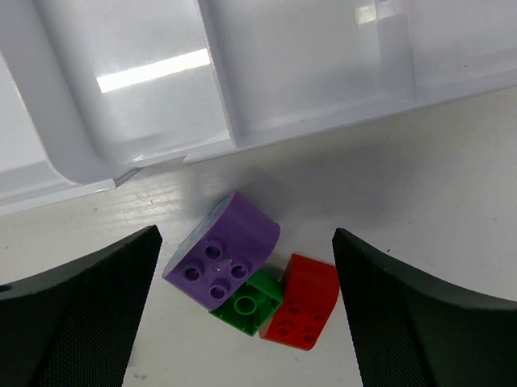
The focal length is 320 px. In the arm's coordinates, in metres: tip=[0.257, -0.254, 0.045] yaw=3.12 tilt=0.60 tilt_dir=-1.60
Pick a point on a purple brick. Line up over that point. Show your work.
Purple brick: at (229, 246)
Where the gripper would land: (244, 231)
Offset right in the picture ≈ -0.008 m
Offset up in the picture ≈ -0.006 m
Picture right, in the arm's axes = (cos(yaw), sin(yaw)) = (cos(3.12), sin(3.12)) = (-1.000, 0.022)
Picture up, in the arm's axes = (-sin(yaw), cos(yaw)) = (-0.022, -1.000)
Move = offset right × picture right + offset up × picture up = -0.008 × (-1.000, 0.022) + (-0.006) × (-0.022, -1.000) = (0.008, 0.006) m
Target = tip + move = (0.257, -0.254) + (0.008, 0.006) = (0.265, -0.248) m
Distance to move = √(0.008² + 0.006²) = 0.010 m
Lined up to begin with (within 0.02 m)? 0.010 < 0.02, so yes
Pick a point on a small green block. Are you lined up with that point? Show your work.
Small green block: at (255, 301)
Where the gripper would land: (244, 231)
Offset right in the picture ≈ 0.005 m
Offset up in the picture ≈ -0.050 m
Picture right, in the arm's axes = (cos(yaw), sin(yaw)) = (cos(3.12), sin(3.12)) = (-1.000, 0.022)
Picture up, in the arm's axes = (-sin(yaw), cos(yaw)) = (-0.022, -1.000)
Move = offset right × picture right + offset up × picture up = 0.005 × (-1.000, 0.022) + (-0.050) × (-0.022, -1.000) = (-0.004, 0.050) m
Target = tip + move = (0.257, -0.254) + (-0.004, 0.050) = (0.253, -0.204) m
Distance to move = √((-0.004)² + 0.050²) = 0.050 m
Lined up (within 0.02 m)? 0.050 ≥ 0.02, so no
